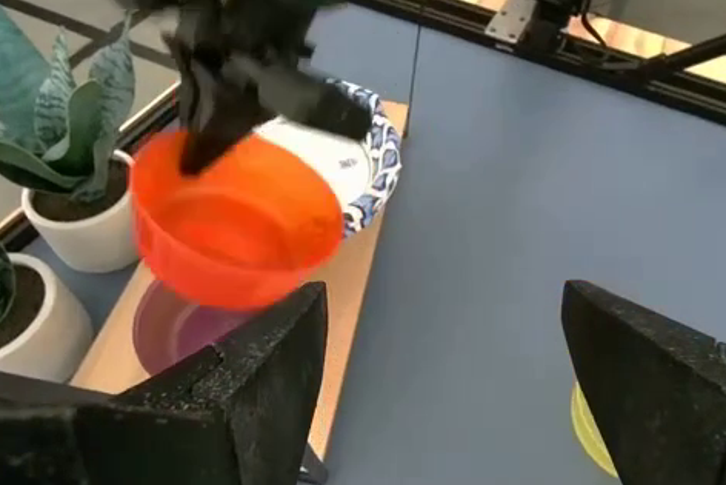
| the purple bowl located at <169, 330> up/down from approach axis (gripper frame) (centimeters) | down: 15 |
| forward gap from fingertips along the tool axis to the purple bowl located at <169, 330> (centimeters) | 22 |
| the purple bowl located at <169, 330> left-right relation to gripper | left |
